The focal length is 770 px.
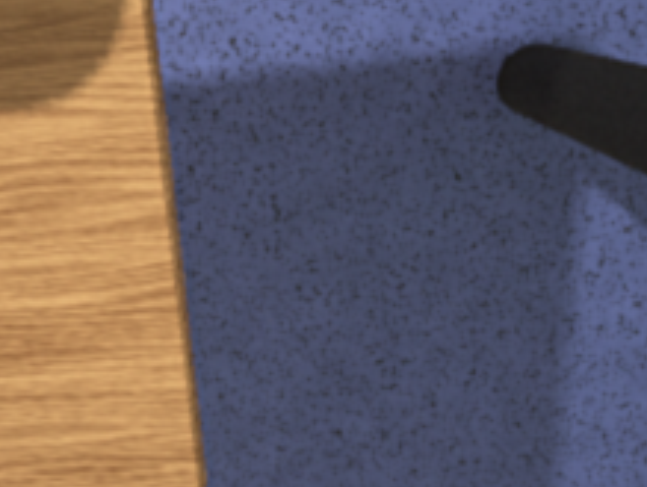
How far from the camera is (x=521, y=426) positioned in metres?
1.260

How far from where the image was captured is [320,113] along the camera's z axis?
1065 mm

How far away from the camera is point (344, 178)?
3.602 ft

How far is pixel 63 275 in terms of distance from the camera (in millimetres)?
307

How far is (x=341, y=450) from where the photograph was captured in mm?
1240

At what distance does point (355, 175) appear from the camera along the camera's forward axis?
1.099 m
